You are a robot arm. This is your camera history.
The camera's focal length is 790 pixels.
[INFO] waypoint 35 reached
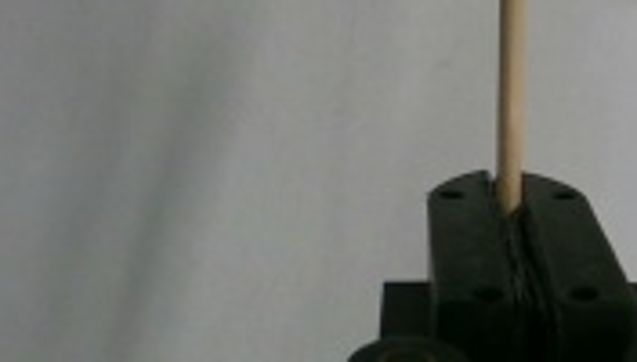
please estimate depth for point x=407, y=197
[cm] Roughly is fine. It's roughly 17 centimetres from the lens.
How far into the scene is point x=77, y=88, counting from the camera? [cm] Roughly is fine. I'd say 12 centimetres.
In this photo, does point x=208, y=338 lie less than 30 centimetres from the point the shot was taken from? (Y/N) Y
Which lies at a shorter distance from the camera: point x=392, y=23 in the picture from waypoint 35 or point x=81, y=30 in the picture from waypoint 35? I'd say point x=81, y=30 in the picture from waypoint 35.
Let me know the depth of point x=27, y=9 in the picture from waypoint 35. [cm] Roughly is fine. It's about 11 centimetres away.
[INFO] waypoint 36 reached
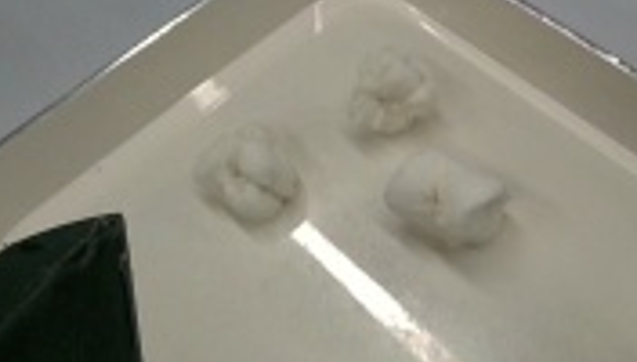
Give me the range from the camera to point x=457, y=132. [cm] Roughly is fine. It's 19 centimetres away.
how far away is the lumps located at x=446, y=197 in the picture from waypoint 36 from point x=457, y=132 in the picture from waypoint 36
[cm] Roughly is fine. The distance is about 3 centimetres.
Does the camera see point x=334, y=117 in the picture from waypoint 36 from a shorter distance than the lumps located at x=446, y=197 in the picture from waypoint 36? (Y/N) N
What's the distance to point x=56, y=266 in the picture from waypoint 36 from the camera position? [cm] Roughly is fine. Its depth is about 8 centimetres.
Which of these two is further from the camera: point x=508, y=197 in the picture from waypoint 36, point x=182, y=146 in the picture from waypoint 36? I think point x=182, y=146 in the picture from waypoint 36.
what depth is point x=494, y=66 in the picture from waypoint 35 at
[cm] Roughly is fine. Estimated at 18 centimetres.
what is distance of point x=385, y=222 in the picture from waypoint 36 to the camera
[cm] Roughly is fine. Somewhere near 18 centimetres.
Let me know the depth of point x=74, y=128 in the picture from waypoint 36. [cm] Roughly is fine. Maybe 21 centimetres.
